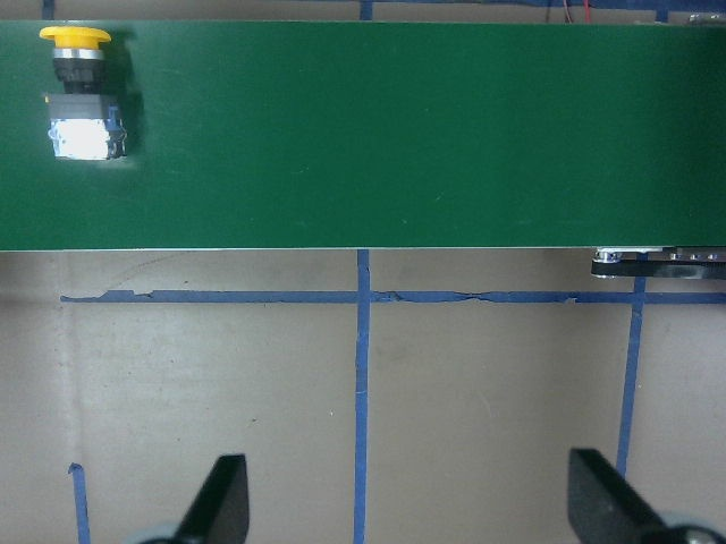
[INFO] depth order pixel (15, 370) vs pixel (84, 136) - farther: Pixel (15, 370).
[INFO] depth order pixel (553, 266) vs pixel (610, 196) - farther: Pixel (553, 266).
[INFO] depth order pixel (386, 432) vs pixel (320, 143) - farther: Pixel (386, 432).
[INFO] camera-to-pixel (117, 23) distance: 0.340 m.
[INFO] line length pixel (610, 196) to pixel (117, 23): 0.349 m.
[INFO] pixel (15, 370) to pixel (84, 136) dist: 0.233 m.
